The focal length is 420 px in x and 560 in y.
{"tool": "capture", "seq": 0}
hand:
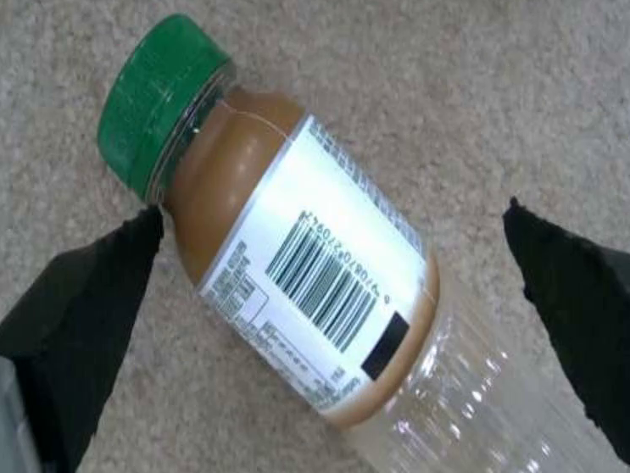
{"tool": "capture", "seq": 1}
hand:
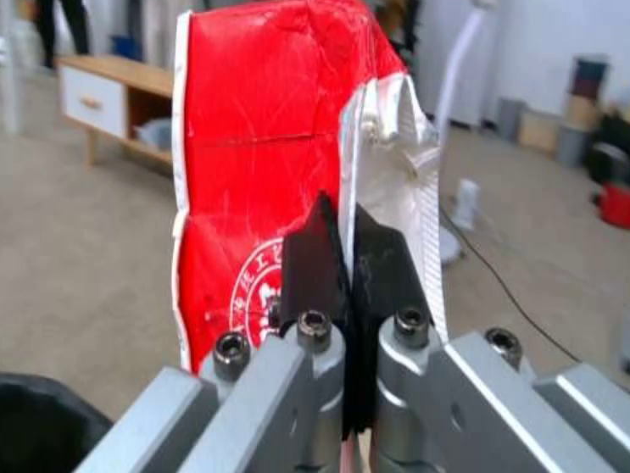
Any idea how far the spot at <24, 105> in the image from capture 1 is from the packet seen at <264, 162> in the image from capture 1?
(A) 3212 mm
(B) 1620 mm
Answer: (A) 3212 mm
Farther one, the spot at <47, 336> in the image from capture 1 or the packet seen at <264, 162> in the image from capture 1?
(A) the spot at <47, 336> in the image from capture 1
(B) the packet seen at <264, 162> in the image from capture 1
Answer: (A) the spot at <47, 336> in the image from capture 1
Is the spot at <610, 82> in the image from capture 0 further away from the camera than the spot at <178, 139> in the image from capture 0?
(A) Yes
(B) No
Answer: (A) Yes
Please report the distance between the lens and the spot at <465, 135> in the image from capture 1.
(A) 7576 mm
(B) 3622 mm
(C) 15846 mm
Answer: (B) 3622 mm
